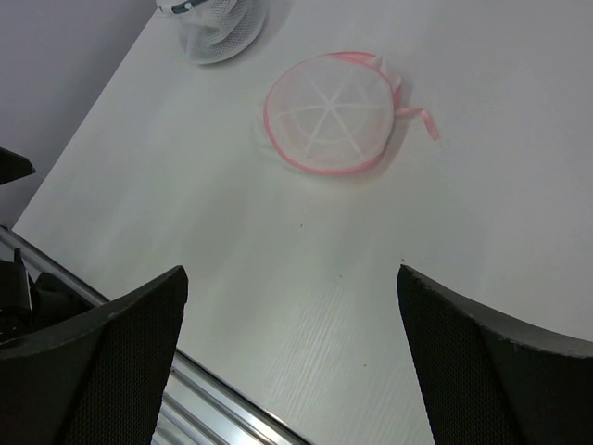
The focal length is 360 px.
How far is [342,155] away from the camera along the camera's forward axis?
1.373 feet

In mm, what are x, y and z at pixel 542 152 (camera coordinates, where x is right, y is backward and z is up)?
(266, -385, 76)

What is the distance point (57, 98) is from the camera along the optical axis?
0.719 m

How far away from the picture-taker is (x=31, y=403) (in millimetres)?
62

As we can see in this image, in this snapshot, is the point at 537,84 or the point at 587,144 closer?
the point at 587,144

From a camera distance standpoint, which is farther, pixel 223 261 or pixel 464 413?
pixel 223 261

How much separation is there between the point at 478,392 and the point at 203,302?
42.0 cm

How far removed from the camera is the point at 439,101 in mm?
450

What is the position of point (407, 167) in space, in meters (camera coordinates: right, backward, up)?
(0.135, -0.435, 0.067)

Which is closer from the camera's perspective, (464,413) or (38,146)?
(464,413)

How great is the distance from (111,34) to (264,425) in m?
0.806

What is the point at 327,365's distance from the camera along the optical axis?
0.386 meters

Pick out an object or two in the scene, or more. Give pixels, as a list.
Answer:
- clear glass bowl (218, 31)

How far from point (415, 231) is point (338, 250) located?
0.090 meters

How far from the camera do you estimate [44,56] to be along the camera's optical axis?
67.7 centimetres

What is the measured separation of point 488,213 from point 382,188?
0.389 feet

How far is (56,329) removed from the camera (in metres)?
0.086

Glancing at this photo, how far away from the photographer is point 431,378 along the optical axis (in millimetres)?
114
